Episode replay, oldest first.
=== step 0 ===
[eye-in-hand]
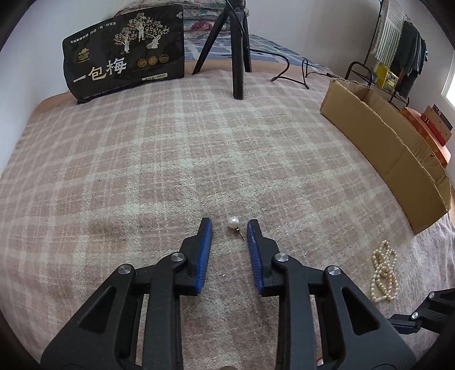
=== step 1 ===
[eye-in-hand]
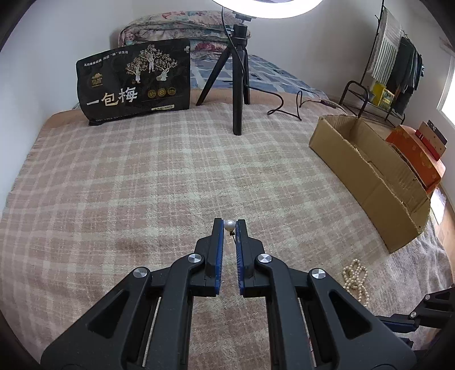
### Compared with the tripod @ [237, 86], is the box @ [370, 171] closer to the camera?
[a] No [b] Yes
b

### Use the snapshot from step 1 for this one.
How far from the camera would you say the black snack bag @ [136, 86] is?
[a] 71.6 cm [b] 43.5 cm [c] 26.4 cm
c

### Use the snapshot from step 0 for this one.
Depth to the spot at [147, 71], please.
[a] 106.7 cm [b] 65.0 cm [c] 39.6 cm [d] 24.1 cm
d

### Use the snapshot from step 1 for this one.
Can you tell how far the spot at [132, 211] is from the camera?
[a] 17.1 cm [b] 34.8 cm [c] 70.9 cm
a

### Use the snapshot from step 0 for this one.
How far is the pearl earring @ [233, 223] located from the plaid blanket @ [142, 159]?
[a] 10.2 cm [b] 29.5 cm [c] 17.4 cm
a

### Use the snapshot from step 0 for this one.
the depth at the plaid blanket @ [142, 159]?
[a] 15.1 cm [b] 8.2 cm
a

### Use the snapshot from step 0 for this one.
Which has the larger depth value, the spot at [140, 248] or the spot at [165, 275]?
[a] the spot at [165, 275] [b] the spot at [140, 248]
b

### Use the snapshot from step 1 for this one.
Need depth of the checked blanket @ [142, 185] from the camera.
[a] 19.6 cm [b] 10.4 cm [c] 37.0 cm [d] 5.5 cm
a

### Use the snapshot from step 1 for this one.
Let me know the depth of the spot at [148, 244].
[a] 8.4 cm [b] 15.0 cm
b

